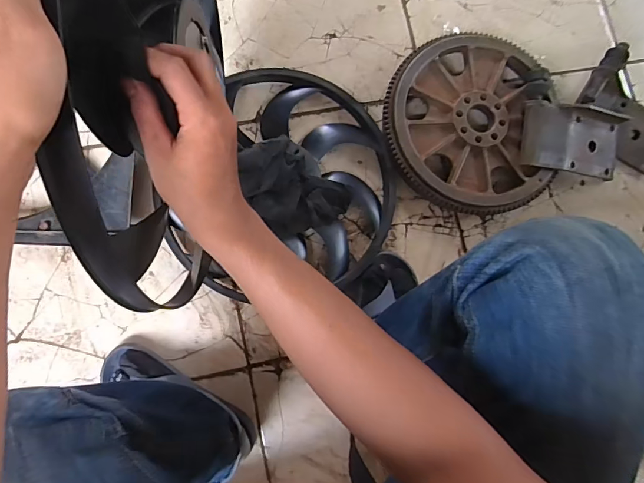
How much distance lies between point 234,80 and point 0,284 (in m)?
0.554

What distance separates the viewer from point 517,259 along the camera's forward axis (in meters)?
0.307

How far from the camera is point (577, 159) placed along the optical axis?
74.1 cm

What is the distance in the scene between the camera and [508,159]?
72.6cm

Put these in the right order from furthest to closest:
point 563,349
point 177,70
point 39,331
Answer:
point 39,331, point 563,349, point 177,70

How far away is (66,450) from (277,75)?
0.624 meters

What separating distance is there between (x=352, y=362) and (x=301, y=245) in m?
0.419

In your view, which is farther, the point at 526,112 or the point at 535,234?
the point at 526,112

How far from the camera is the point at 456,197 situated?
68.5cm

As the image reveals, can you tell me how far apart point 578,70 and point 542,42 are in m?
0.084

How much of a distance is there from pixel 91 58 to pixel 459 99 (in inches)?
24.39

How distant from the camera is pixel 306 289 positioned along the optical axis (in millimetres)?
296

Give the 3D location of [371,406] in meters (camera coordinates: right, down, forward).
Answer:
(0.031, 0.108, 0.282)

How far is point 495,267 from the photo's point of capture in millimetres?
322

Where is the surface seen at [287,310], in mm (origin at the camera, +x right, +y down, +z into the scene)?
(-26, 49, 297)

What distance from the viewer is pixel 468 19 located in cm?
77.7

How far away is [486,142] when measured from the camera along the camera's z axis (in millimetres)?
721

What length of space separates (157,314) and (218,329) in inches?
3.97

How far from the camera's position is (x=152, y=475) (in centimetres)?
29.4

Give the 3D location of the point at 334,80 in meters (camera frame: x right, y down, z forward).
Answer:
(0.021, -0.291, 0.735)

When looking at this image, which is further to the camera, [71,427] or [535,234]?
[535,234]

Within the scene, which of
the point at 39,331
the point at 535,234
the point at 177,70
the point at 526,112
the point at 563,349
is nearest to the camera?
the point at 177,70
